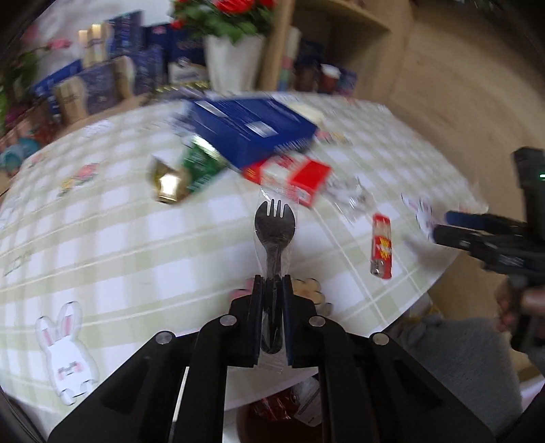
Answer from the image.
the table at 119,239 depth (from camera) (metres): 0.171
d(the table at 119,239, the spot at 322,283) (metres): 0.202
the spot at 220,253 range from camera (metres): 0.182
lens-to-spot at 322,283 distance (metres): 0.177
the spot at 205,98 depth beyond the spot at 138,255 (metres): 0.082
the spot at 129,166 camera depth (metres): 0.237
